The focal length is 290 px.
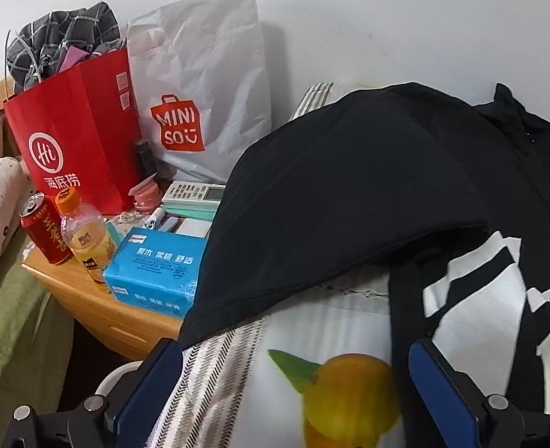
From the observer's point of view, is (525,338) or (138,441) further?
(525,338)

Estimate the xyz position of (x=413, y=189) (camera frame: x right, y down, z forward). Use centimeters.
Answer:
(9.3, -2.5, 18.1)

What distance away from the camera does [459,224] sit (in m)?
0.154

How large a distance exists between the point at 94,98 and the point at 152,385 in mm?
425

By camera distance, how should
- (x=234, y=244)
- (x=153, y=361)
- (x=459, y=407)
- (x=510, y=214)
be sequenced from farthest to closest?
(x=510, y=214) > (x=234, y=244) > (x=153, y=361) > (x=459, y=407)

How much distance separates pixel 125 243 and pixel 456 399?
379 millimetres

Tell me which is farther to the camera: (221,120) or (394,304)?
(221,120)

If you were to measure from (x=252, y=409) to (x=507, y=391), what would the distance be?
120 millimetres

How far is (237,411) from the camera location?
11.8 cm

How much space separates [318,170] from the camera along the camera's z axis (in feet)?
0.733

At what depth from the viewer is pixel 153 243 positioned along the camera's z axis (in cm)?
34.2

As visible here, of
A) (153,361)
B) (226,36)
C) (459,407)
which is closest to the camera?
(459,407)

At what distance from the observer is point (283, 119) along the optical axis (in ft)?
1.716

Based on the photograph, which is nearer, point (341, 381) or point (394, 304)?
point (341, 381)

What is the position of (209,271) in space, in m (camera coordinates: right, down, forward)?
(-0.043, 0.030, 0.185)

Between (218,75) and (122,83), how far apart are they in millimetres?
166

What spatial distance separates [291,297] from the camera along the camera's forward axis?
0.165 m

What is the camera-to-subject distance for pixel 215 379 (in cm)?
13.1

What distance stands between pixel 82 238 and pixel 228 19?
1.132 ft

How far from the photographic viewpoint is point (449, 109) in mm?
335

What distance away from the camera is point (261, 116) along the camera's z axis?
463 mm

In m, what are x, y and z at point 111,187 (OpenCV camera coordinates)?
(-0.270, -0.067, 0.427)

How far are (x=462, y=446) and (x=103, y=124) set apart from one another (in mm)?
502
